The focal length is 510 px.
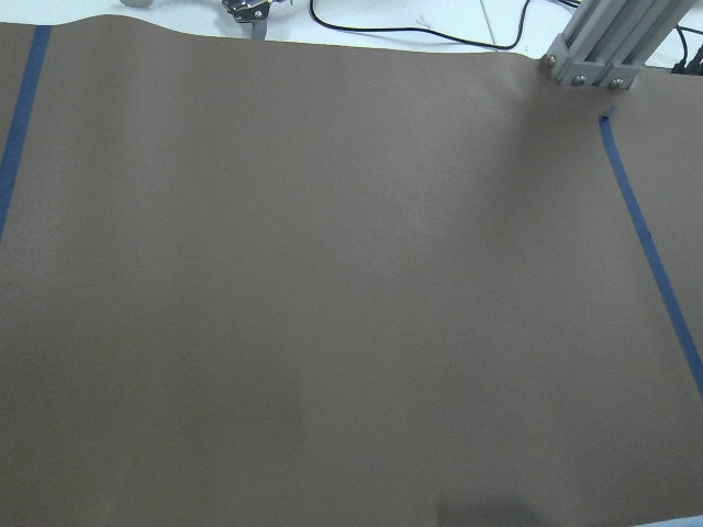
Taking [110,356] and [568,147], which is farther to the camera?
[568,147]

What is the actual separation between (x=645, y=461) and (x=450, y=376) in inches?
4.52

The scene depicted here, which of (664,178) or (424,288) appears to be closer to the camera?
(424,288)

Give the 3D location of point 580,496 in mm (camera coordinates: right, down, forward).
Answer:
(117, 118, 261)

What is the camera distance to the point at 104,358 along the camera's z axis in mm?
252

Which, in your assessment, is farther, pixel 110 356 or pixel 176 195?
pixel 176 195

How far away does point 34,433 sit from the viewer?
232 mm

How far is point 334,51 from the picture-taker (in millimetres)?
377

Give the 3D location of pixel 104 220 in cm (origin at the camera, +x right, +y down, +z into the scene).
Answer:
(-13.8, -2.6, 28.5)

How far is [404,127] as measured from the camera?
13.99 inches

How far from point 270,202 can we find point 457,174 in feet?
0.419

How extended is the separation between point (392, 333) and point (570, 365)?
10.6 centimetres

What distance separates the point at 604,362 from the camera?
29.9 centimetres

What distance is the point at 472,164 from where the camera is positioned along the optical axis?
0.351m

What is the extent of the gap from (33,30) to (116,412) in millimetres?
265

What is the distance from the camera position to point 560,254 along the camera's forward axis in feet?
1.080

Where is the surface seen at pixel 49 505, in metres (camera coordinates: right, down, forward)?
(-0.131, 0.104, 0.220)

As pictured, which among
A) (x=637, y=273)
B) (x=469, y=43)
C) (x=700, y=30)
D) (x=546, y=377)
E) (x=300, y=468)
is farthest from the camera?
(x=700, y=30)

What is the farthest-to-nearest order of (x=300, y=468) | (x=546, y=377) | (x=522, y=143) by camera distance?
(x=522, y=143)
(x=546, y=377)
(x=300, y=468)

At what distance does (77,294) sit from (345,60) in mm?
242

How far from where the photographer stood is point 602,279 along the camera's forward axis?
0.326 m

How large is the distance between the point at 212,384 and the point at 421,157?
198 millimetres

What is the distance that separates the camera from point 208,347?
26.3 centimetres
